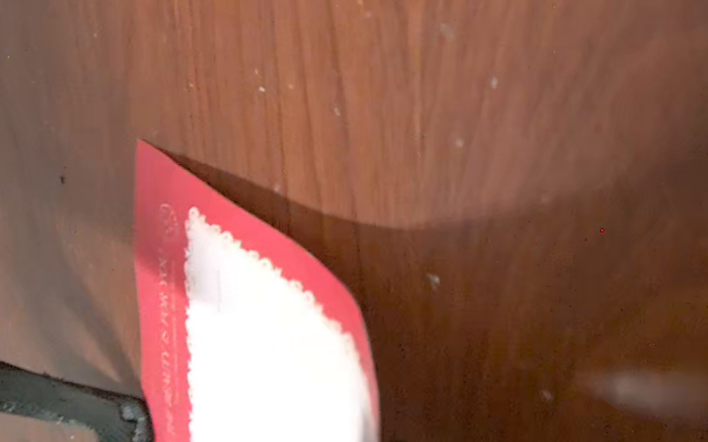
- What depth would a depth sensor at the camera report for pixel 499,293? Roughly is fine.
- 92 millimetres
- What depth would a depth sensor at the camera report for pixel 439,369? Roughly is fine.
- 105 millimetres
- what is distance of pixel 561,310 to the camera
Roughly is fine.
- 86 millimetres
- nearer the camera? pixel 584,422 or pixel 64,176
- pixel 584,422
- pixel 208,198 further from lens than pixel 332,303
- yes
